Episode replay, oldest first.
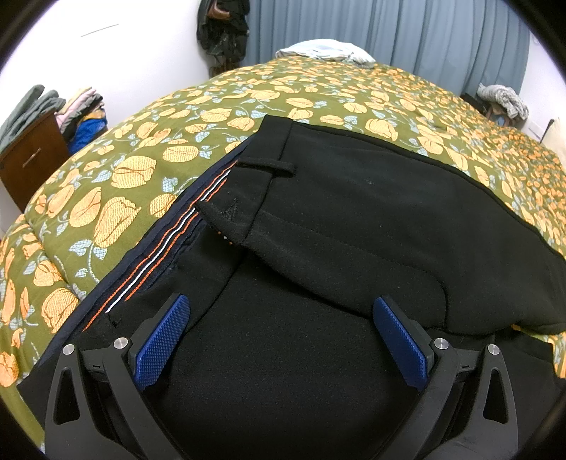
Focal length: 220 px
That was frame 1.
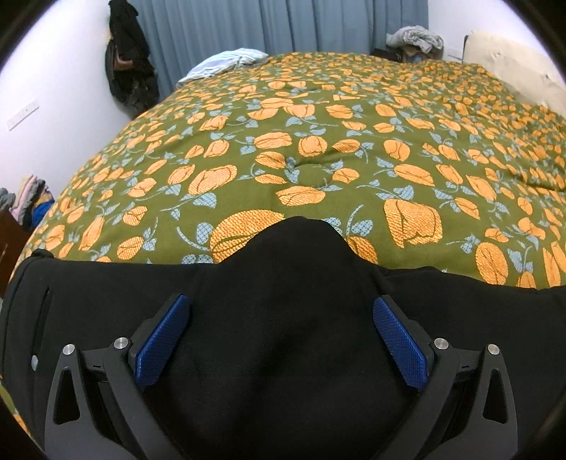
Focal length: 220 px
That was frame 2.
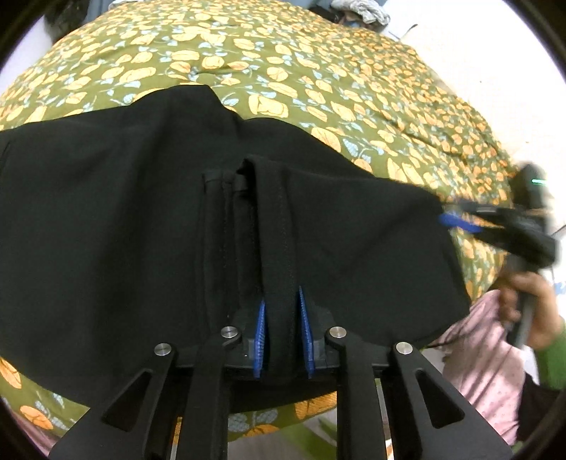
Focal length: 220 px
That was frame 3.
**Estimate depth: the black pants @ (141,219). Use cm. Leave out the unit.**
10.5

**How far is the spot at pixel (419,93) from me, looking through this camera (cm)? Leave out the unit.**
63.4

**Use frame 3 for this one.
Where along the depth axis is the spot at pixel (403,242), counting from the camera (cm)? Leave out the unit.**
17.8

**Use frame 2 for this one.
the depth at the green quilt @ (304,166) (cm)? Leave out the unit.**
20.9

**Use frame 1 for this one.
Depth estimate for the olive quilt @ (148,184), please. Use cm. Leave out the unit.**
16.0

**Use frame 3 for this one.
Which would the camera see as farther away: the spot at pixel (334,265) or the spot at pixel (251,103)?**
spot at pixel (251,103)

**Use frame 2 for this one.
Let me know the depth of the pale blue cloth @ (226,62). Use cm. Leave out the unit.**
83.9

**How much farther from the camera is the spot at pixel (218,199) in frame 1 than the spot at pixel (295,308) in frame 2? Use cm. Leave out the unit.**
5.2

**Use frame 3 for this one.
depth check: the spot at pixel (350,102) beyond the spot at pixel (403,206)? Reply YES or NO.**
YES

